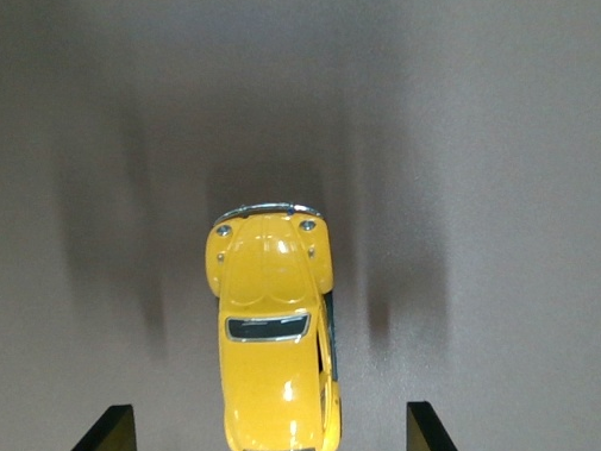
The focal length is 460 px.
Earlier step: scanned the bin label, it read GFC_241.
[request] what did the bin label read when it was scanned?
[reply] The bin label read GFC_241.
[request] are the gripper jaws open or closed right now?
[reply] The gripper jaws are open, with a wide gap between them.
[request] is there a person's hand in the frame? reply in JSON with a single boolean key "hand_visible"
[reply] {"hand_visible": false}
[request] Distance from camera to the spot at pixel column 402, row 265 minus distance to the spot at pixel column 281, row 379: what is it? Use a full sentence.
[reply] Compared with the spot at pixel column 281, row 379, the spot at pixel column 402, row 265 is farther from the lens by 1.4 inches.
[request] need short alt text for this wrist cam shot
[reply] Yellow toy car on a plain gray surface
